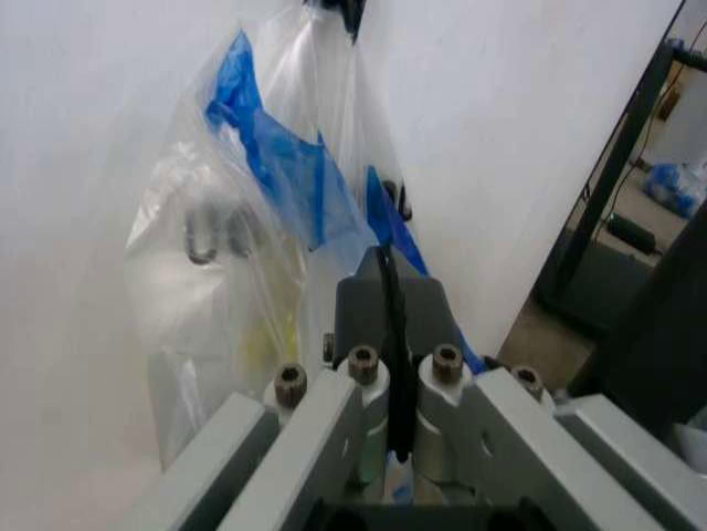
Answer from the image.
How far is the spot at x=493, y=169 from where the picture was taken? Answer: 46.6 cm
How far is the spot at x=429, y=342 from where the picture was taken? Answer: 9.6 cm
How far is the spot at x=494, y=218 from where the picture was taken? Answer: 52.1 cm
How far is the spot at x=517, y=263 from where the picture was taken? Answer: 62.2 cm
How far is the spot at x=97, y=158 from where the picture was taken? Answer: 25.3 cm
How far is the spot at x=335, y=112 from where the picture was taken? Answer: 30.9 cm
